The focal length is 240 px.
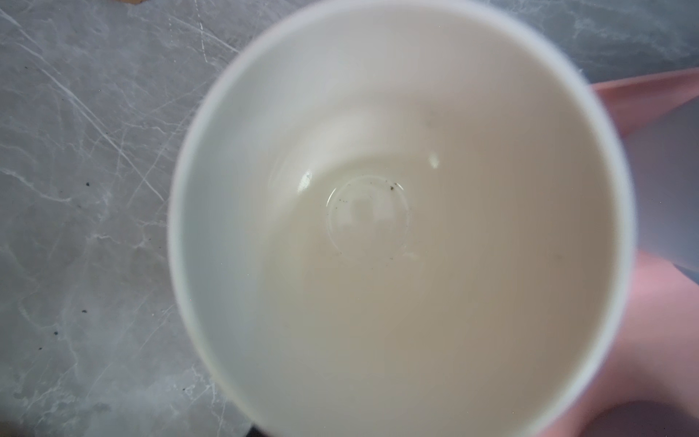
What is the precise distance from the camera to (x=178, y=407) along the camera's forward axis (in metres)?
0.163

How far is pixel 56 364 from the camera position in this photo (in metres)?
0.170

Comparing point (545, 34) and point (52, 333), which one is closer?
point (545, 34)

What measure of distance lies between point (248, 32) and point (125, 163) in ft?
0.373

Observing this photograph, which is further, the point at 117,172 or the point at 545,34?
the point at 117,172

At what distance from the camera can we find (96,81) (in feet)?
0.534

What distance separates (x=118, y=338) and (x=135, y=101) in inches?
5.84

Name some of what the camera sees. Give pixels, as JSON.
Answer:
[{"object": "white mug", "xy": [397, 227]}]

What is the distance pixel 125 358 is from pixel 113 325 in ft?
0.073

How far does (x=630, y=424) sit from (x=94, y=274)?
32.5 centimetres

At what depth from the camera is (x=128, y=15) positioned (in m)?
0.160

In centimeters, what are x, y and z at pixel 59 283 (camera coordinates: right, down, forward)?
(-19.3, 4.5, 16.8)

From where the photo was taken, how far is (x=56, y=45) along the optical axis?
16.5 cm

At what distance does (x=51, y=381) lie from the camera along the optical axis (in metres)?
0.170

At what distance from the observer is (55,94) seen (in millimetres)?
165

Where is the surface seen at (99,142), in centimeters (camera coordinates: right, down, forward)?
(-16.0, -4.5, 16.3)

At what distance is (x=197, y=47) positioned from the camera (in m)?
0.156

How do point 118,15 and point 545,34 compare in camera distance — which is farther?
point 118,15
